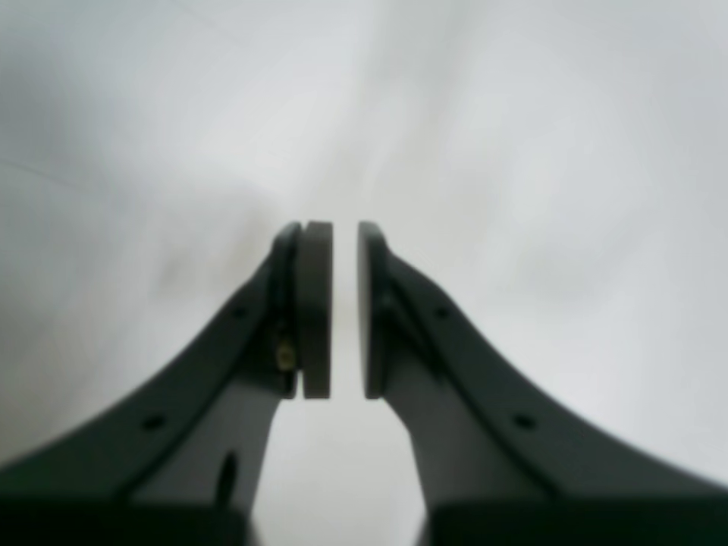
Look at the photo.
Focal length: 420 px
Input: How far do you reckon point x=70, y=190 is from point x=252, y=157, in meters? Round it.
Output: 0.08 m
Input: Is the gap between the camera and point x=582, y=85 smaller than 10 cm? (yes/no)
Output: no
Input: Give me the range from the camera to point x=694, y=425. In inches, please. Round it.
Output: 8 in
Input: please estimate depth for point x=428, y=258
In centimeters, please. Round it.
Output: 18 cm
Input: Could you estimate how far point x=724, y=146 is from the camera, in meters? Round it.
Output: 0.19 m
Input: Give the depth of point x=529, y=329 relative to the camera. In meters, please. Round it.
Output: 0.19 m
